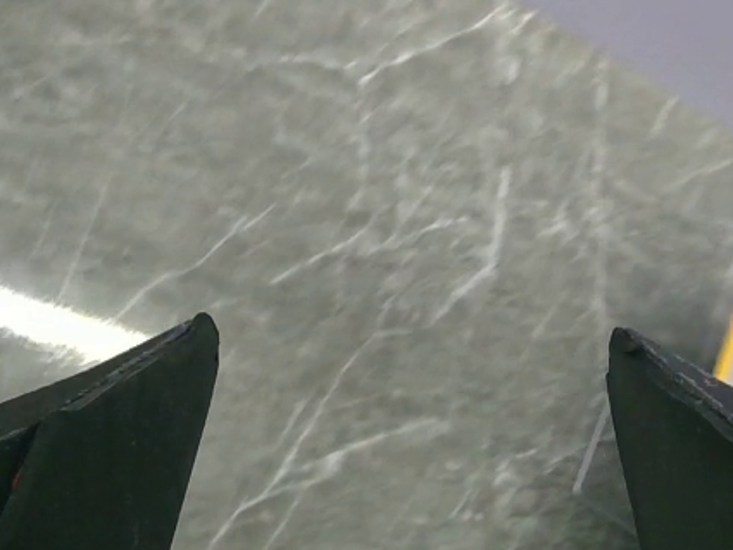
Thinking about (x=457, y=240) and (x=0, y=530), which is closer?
(x=0, y=530)

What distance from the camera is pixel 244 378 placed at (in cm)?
46.3

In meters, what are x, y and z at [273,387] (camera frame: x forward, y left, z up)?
(0.469, 0.062, -0.076)

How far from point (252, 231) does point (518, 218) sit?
22.4 centimetres

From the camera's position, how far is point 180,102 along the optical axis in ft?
1.596

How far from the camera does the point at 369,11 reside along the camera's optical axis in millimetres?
557

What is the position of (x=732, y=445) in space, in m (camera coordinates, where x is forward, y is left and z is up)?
(0.080, -0.046, -0.021)

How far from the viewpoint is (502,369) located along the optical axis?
1.737ft

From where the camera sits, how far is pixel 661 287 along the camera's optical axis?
1.982 feet

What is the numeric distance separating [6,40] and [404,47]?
28.7cm

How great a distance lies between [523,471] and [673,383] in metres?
0.442

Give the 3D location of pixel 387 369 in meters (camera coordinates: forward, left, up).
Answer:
(0.498, -0.016, -0.069)

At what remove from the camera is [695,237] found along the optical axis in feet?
2.073

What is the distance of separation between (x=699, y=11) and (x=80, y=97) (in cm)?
50.5

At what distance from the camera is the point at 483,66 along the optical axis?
58.5 centimetres

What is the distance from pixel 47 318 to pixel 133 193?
0.095 m

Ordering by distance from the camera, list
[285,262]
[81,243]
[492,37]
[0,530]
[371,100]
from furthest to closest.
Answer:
[492,37] → [371,100] → [285,262] → [81,243] → [0,530]

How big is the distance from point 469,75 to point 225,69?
20.8 cm

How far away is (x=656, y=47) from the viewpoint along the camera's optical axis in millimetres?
616

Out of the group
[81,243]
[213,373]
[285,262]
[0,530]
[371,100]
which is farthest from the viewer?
[371,100]

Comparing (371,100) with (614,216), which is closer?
(371,100)

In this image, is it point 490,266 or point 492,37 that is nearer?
point 490,266

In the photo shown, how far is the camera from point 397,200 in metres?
0.529
